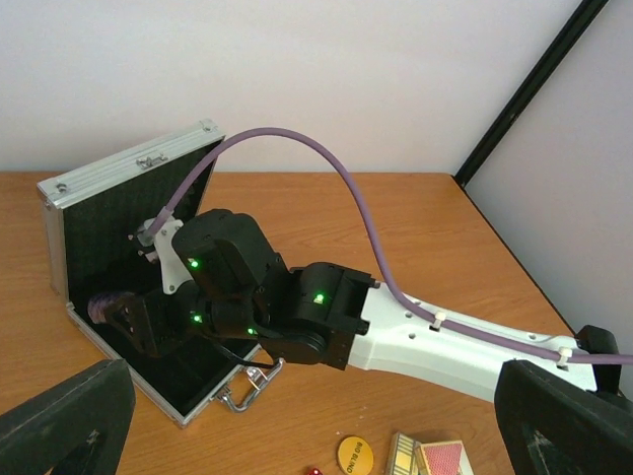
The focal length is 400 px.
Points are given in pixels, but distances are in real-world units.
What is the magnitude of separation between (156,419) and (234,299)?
231mm

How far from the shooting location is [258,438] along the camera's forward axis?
0.480 m

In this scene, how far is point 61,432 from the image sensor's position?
0.069m

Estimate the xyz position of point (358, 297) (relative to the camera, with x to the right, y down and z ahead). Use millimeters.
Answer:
(35, 50, 329)

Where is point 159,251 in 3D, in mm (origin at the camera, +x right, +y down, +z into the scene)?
(-153, 13, 386)

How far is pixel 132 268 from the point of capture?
21.09 inches

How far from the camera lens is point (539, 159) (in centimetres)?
90.4

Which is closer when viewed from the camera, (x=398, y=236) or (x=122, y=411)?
(x=122, y=411)

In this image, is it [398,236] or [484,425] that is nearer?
[484,425]

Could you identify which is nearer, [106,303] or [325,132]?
[106,303]

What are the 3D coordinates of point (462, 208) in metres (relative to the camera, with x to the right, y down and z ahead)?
(0.352, -0.070, 0.960)

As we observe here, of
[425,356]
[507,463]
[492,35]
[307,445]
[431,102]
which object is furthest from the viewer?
[431,102]

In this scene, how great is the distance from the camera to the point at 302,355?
1.050ft

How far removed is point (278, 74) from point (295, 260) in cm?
31.8

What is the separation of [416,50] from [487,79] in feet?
0.714

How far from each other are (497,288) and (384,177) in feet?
1.151

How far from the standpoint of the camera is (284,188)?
808 millimetres

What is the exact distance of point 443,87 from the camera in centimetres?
82.8

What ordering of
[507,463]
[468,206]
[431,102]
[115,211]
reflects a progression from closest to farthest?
[115,211], [507,463], [431,102], [468,206]

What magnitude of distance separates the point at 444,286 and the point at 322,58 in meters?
0.472

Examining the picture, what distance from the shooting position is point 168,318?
0.386m

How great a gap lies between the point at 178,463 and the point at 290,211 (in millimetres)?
460

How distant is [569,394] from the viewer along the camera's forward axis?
72 millimetres
